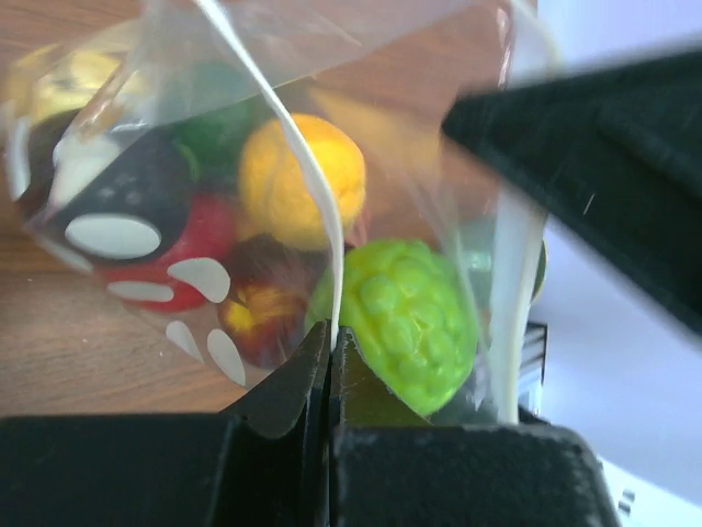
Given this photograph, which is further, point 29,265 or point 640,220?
point 29,265

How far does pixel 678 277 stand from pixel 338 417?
0.265ft

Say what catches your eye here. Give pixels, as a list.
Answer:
- zipper (319, 192)

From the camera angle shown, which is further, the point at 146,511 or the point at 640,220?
the point at 640,220

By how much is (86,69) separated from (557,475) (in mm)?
307

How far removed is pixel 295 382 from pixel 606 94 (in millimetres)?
92

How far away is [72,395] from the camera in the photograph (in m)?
0.266

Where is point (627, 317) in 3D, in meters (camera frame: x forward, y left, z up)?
(0.582, -0.371, -0.070)

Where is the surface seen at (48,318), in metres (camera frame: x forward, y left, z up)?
(0.254, 0.186, -0.031)

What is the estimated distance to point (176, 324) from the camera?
287 millimetres

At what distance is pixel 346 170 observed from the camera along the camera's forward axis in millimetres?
194

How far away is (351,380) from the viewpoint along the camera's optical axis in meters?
0.095

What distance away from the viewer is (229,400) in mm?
336

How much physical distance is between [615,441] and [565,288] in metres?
0.230

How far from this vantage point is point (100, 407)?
0.276 m

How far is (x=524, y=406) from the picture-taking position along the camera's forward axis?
65.5 cm

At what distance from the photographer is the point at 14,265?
24.1 cm

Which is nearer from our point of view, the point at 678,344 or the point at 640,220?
the point at 640,220
